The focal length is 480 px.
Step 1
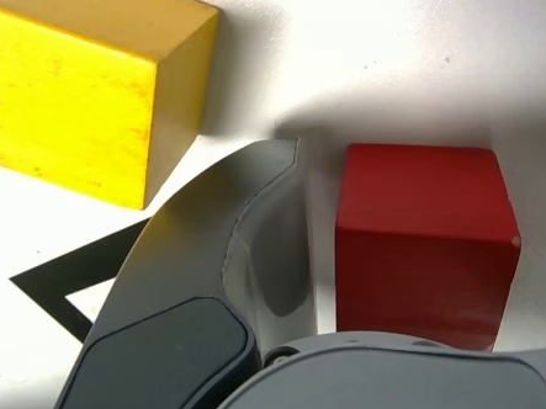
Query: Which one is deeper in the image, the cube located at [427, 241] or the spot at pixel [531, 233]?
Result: The spot at pixel [531, 233].
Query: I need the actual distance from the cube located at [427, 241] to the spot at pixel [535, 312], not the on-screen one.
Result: 8.7 centimetres.
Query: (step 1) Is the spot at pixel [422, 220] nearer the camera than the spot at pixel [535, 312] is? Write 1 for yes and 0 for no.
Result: 1
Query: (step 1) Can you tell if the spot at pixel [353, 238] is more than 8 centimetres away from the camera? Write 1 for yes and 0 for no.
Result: 1
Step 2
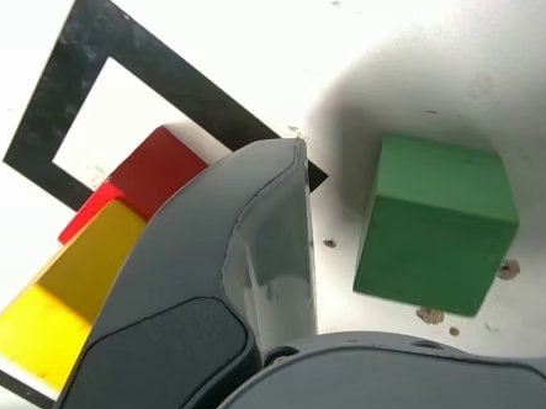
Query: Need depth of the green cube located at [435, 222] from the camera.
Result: 13.3 centimetres.
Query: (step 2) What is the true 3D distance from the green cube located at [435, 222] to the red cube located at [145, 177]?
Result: 9.5 centimetres.
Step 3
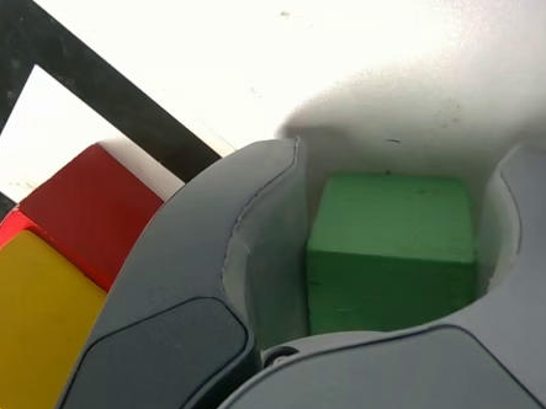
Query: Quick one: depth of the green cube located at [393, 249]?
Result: 11.2 centimetres.
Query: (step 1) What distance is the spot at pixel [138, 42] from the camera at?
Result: 9.7 centimetres.
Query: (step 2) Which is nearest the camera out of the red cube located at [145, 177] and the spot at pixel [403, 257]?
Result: The spot at pixel [403, 257].
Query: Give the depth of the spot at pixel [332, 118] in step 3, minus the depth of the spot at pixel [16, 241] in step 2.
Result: -10.7 centimetres.
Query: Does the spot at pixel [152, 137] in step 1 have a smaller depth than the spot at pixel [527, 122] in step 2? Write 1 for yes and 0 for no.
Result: 1
